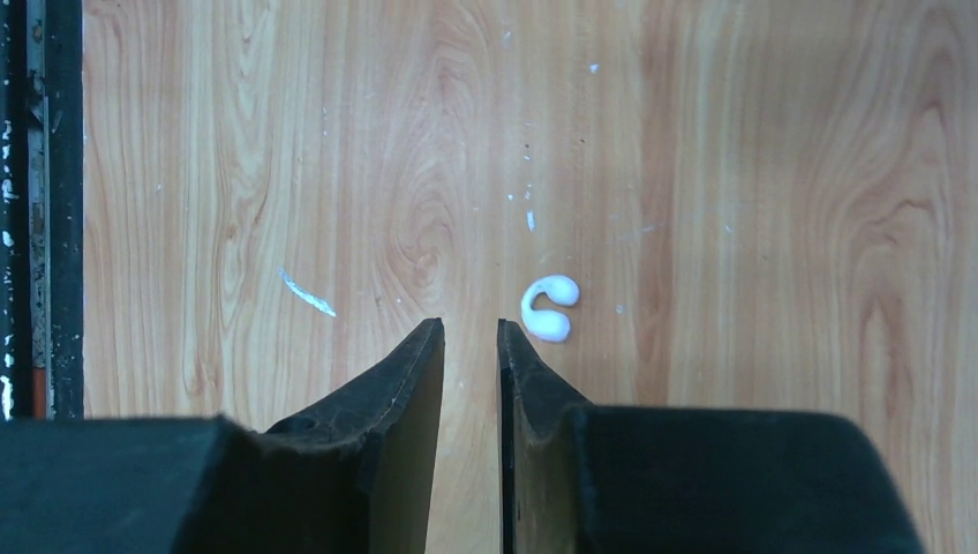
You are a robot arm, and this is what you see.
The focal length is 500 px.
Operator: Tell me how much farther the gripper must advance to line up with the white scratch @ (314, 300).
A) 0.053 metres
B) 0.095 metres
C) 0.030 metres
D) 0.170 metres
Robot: A
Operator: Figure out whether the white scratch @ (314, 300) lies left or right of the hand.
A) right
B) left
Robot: B
